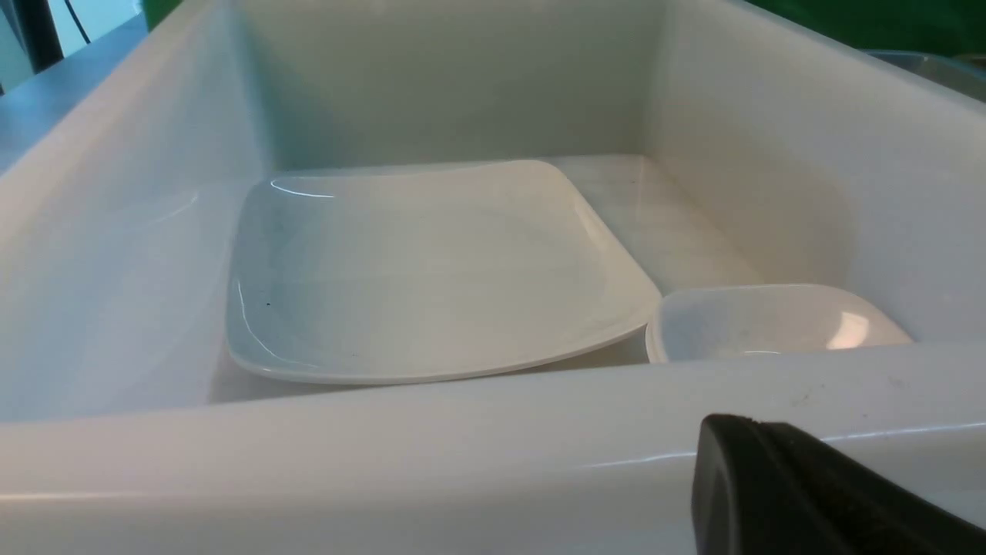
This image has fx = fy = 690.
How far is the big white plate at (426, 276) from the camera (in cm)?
42.0
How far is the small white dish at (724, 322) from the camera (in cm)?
34.6
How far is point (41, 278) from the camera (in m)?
0.219
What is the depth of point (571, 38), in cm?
55.9
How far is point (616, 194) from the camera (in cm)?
55.3
